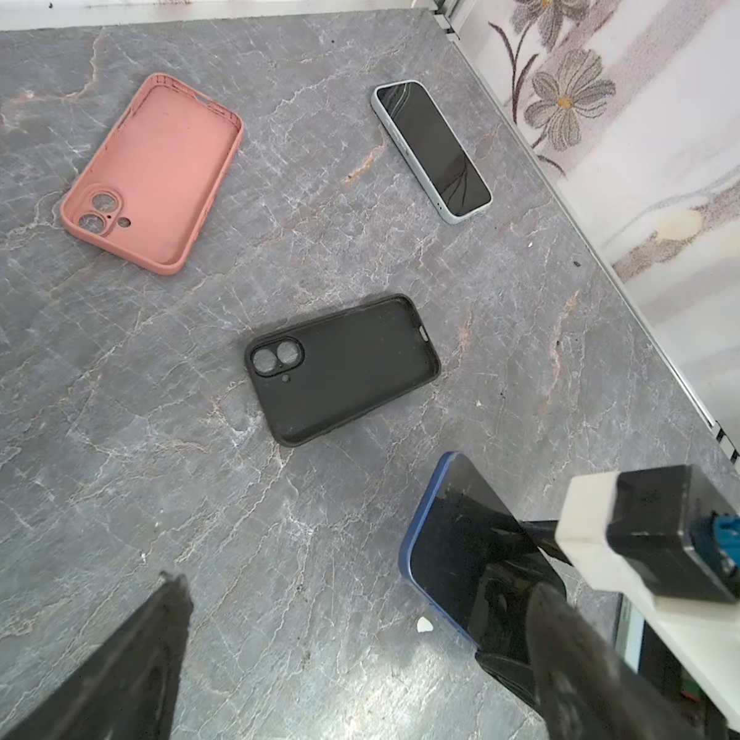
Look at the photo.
From the fingertips, how would one move along the gripper's axes to arrive at the pale-rimmed phone, in cm? Round it. Return JSON. Use signs: + is left and up and forward.
Answer:
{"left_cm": -8, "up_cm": 8, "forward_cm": 40}
From the fingertips, how would one move along the gripper's axes to arrive at the pink case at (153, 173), in cm? Round it. Return JSON. Count left and up and forward as positive.
Answer:
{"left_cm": 14, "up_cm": 7, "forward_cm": 26}
